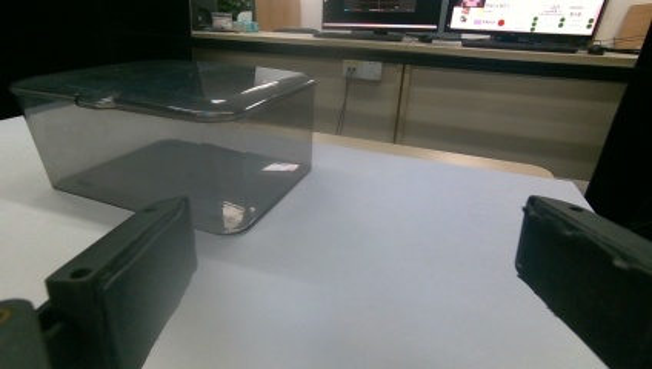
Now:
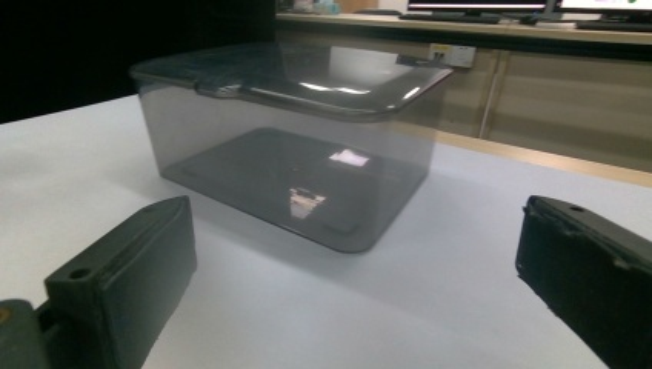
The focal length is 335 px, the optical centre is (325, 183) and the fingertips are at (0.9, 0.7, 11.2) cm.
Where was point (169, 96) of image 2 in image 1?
[55, 110]
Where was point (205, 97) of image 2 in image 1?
[87, 109]
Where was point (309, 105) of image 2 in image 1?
[173, 110]
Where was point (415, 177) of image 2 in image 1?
[296, 172]
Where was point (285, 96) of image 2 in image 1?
[154, 104]
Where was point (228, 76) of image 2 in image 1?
[107, 89]
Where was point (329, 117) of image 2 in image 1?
[193, 119]
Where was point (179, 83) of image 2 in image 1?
[60, 97]
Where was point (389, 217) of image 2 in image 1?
[268, 204]
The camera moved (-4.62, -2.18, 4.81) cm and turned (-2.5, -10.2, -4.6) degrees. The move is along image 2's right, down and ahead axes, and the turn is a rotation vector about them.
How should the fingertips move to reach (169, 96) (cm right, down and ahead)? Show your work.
In image 1: (55, 110)
Lens distortion: small, but the parallax is too slight for a reliable depth
Estimated depth ~ 26.3 cm
Right of the camera = (x - centre x) * depth / focal length = (169 - 325) * 26.3 / 335 = -12.2 cm
Down from the camera = (y - centre y) * depth / focal length = (96 - 183) * 26.3 / 335 = -6.8 cm
Offset = (right, down, depth) - fingertips = (-12.2, -6.8, 26.3) - (0.9, 0.7, 11.2) = (-13.1, -7.5, 15.1) cm
Between the fingers? no
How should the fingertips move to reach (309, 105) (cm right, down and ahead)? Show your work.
In image 1: (173, 110)
Lens distortion: small
Without the rotation = (173, 110) rotated by (2.5, 10.2, 4.6) degrees = (245, 90)
Shift in x = 245 - 309 = -64 px
Pixels from centre = 245 - 325 = -80 px
Depth = (focal length * move right - pixels from centre * move ahead) / shift = (335 * (-4.62) - (-80) * 4.81) / (-64) = (-1547.7 - (-384.8)) / (-64) = -1162.9 / (-64) = 18.2 cm
Right of the camera = (x - centre x) * depth / focal length = (309 - 325) * 18.2 / 335 = -0.9 cm
Down from the camera = (y - centre y) * depth / focal length = (105 - 183) * 18.2 / 335 = -4.2 cm
Offset = (right, down, depth) - fingertips = (-0.9, -4.2, 18.2) - (0.9, 0.7, 11.2) = (-1.8, -4.9, 7.0) cm
Between the fingers? no
